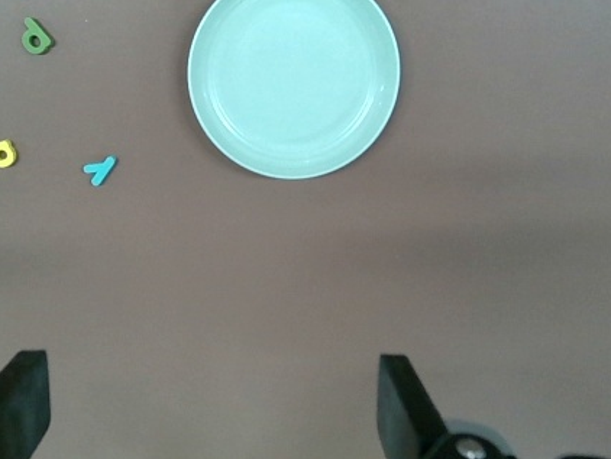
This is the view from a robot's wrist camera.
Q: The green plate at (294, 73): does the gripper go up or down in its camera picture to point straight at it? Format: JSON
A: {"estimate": "up"}
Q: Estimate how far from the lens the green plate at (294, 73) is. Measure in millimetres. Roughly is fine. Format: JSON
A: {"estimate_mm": 544}
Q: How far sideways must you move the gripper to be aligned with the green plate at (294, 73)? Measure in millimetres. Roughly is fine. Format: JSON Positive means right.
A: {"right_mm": 52}
